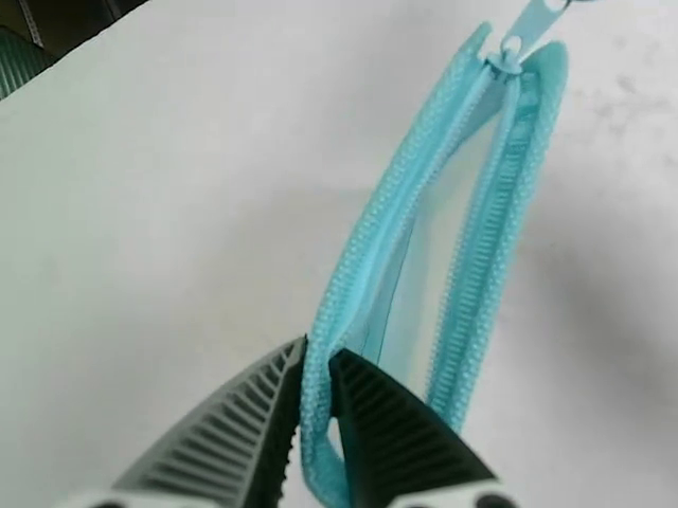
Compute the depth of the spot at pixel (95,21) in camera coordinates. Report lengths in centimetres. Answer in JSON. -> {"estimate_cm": 133.9}
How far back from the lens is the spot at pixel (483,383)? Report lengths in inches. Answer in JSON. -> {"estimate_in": 11.5}
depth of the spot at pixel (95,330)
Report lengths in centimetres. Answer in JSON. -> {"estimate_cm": 36.1}
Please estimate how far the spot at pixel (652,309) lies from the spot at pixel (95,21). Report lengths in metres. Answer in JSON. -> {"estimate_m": 1.530}
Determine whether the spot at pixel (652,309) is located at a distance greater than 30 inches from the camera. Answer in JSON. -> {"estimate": false}
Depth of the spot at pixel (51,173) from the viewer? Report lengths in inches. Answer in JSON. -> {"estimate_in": 15.2}
